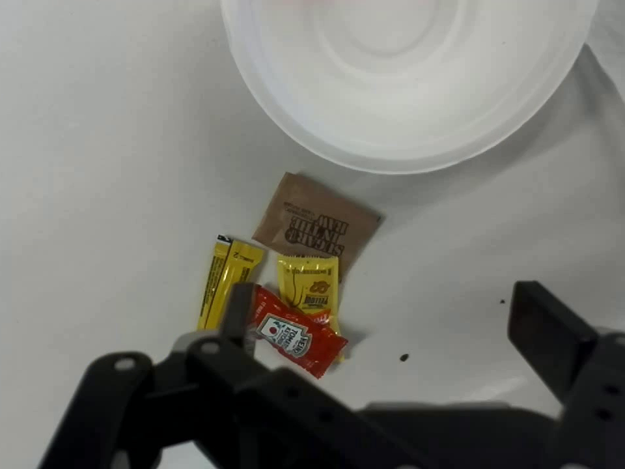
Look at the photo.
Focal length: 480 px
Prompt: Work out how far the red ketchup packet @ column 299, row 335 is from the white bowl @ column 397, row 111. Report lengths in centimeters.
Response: 15.0 centimeters

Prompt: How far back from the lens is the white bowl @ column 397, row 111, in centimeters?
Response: 25.4 centimeters

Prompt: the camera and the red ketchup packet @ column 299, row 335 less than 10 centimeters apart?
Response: no

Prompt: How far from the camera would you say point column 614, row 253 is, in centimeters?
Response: 30.2 centimeters

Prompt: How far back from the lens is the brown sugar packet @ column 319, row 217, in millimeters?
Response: 287 millimeters

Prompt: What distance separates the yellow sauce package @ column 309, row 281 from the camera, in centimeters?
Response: 29.9 centimeters

